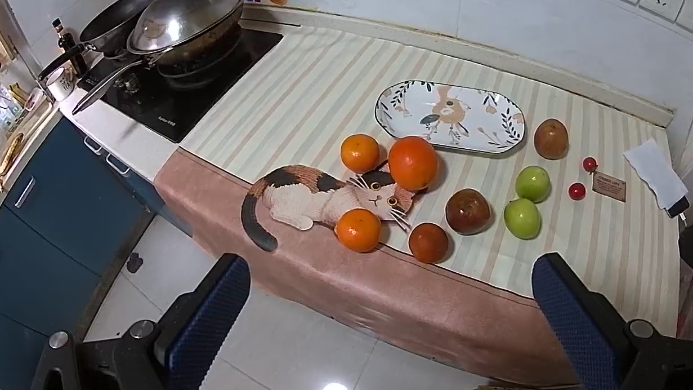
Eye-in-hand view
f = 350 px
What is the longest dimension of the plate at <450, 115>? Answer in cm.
Around 28.4 centimeters
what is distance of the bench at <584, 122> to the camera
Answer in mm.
Around 642 millimeters
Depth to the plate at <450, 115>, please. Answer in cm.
Around 64.6 centimeters
